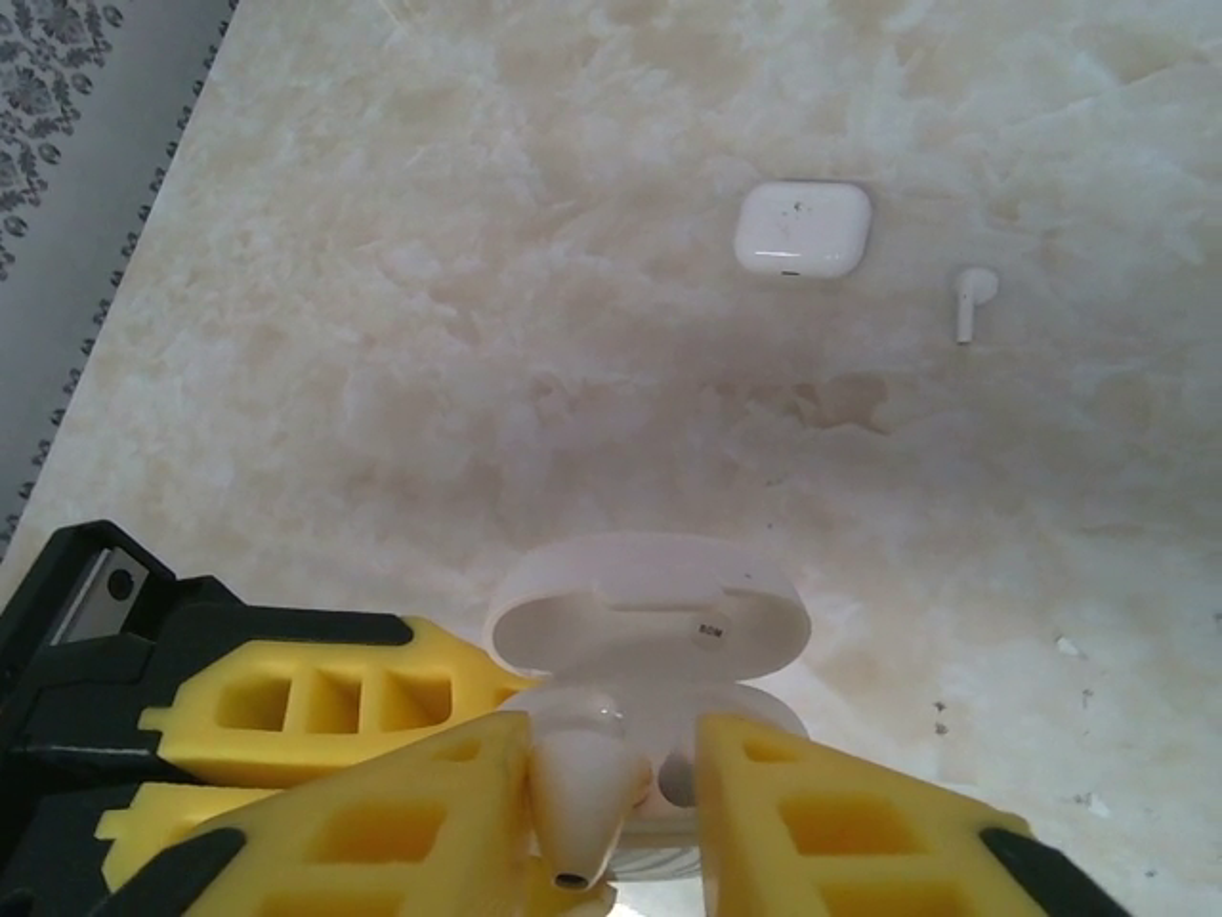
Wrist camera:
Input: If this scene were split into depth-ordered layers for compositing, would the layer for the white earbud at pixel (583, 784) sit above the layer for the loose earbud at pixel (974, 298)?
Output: yes
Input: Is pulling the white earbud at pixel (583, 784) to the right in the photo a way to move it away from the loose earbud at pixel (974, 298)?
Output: no
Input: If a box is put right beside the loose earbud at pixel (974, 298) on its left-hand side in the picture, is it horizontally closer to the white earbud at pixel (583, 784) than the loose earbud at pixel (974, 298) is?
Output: yes
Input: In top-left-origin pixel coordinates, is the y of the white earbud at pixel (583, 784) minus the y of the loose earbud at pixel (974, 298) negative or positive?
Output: positive
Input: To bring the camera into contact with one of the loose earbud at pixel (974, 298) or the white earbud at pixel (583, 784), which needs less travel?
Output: the white earbud
